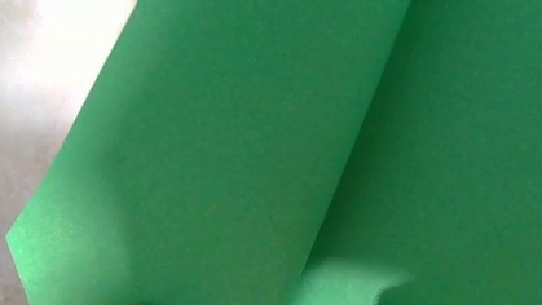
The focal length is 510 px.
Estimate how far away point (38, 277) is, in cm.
9.4
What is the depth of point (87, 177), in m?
0.086
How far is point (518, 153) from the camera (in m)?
0.068
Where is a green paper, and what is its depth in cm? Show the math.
Position in the image: (181, 198)
Opposite edges: (111, 52), (351, 147)
Apparent span = √((351 − 111)² + (147 − 52)²) = 258 px
Actual span ≈ 4.1 cm
Depth = focal length × actual span / apparent span = 510 × 4.1 / 258 = 8.1 cm
